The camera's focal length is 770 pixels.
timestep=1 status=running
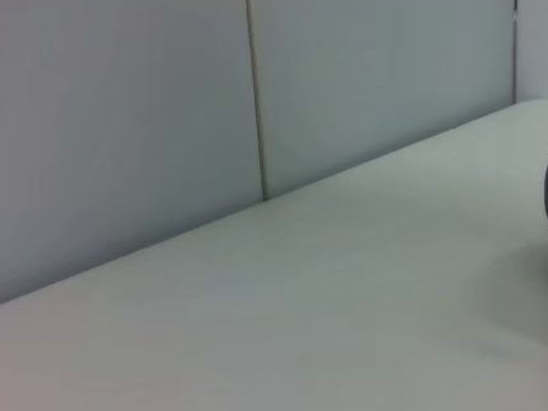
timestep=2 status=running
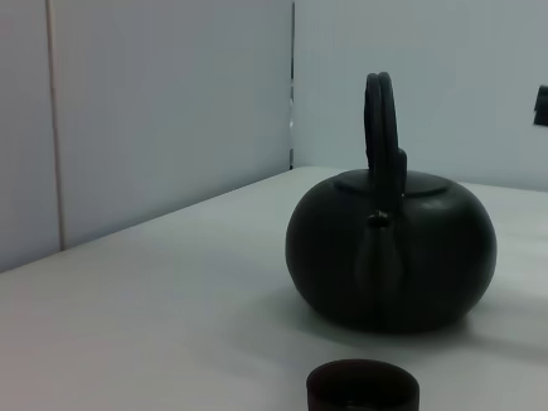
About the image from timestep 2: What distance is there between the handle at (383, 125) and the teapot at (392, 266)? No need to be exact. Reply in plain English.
The distance is about 8 cm.
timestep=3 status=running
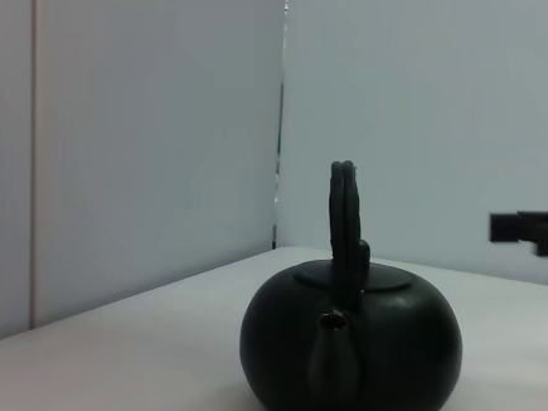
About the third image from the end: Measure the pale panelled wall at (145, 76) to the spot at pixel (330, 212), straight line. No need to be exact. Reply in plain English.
That's roughly 15 cm.
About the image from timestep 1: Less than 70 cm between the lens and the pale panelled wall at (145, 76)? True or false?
True.
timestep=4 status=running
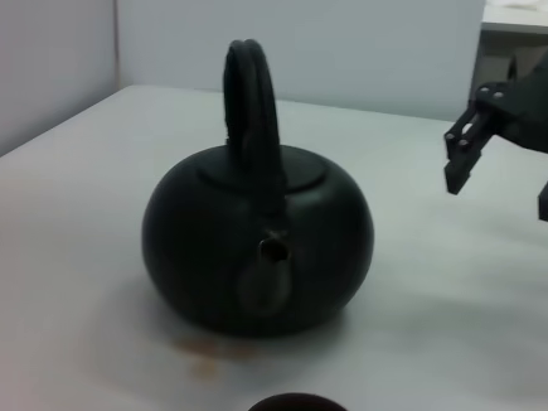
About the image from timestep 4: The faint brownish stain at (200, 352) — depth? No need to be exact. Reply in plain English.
Roughly 42 cm.
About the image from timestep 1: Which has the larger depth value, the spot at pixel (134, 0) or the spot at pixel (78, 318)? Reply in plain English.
I think the spot at pixel (134, 0).
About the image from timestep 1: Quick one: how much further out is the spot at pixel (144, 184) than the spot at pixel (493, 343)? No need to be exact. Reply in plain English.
The spot at pixel (144, 184) sits 15 cm further back.
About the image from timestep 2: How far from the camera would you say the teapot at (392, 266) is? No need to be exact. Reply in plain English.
Its depth is about 42 cm.
